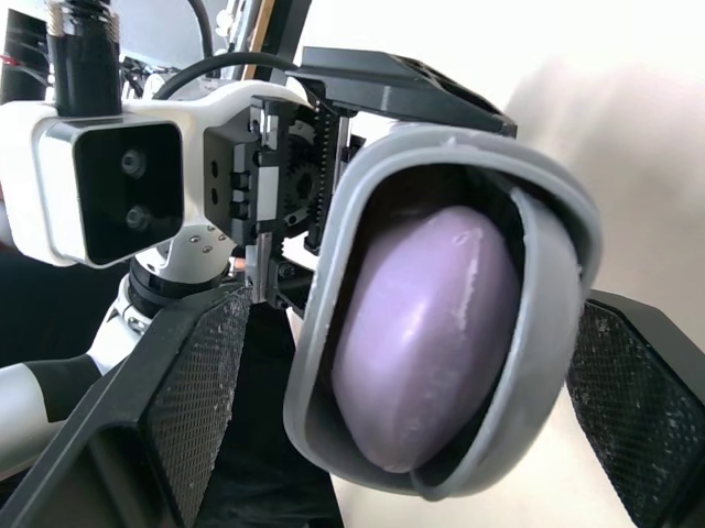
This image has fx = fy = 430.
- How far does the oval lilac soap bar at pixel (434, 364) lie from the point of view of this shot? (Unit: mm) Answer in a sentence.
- The oval lilac soap bar at pixel (434, 364) has a depth from the camera of 59 millimeters.
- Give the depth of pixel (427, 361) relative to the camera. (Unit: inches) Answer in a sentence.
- Seen from the camera, pixel (427, 361) lies at a depth of 2.3 inches.
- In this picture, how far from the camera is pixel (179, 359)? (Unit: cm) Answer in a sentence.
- The camera is separated from pixel (179, 359) by 6.3 centimeters.
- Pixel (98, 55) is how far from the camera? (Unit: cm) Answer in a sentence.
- The distance between the lens and pixel (98, 55) is 11.8 centimeters.
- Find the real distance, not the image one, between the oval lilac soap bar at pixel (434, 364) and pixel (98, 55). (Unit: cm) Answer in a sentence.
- Between the oval lilac soap bar at pixel (434, 364) and pixel (98, 55), the distance is 12.4 centimeters.
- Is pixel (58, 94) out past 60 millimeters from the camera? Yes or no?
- yes
